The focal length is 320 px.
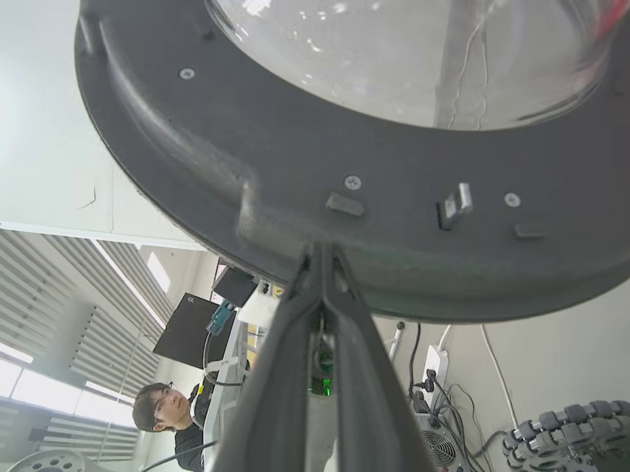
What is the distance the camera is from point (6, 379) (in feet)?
8.29

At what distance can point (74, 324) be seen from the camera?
10.231ft

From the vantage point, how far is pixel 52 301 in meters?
2.85

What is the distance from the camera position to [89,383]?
338.9 centimetres

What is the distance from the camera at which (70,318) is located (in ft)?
10.05

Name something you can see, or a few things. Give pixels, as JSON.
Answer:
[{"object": "latch", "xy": [454, 202]}, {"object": "person", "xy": [161, 409]}]

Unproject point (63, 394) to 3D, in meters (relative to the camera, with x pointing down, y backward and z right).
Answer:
(1.557, -3.099, -2.455)

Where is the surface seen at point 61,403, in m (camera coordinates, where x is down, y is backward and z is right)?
(1.629, -3.069, -2.462)

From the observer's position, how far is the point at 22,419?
2693 millimetres

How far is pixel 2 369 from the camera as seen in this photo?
2475 millimetres

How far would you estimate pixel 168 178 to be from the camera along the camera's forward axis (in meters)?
0.14
